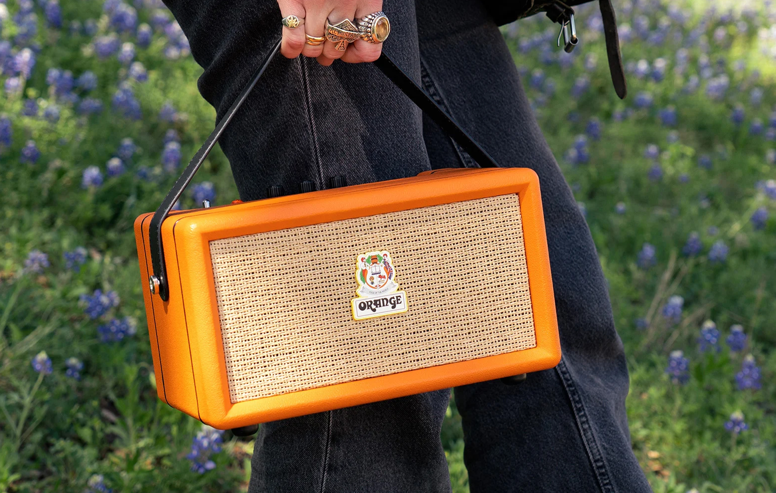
Q: How far is the orange speaker cabinet from me, looking through this camera?
(A) 84 cm (B) 40 cm
A: A
Q: Is the spot at pixel x=201, y=313 more distant from the camera than 60 cm?
(A) Yes (B) No
A: A
Q: I need to know if the crest emblem on badge is closer than 60 cm to the camera.
(A) Yes (B) No
A: B
Q: the depth at the spot at pixel x=343, y=373?
(A) 46 cm (B) 85 cm
A: B
Q: Distance between the crest emblem on badge at x=376, y=287 and the orange speaker cabinet at x=314, y=314 please
(A) 3 cm (B) 5 cm
A: B
Q: the depth at the spot at pixel x=437, y=249?
(A) 187 cm (B) 87 cm (C) 400 cm
A: B
Q: Could you estimate how far the spot at pixel x=418, y=282 is from the camera?
(A) 30 cm (B) 43 cm (C) 61 cm (D) 87 cm
A: D
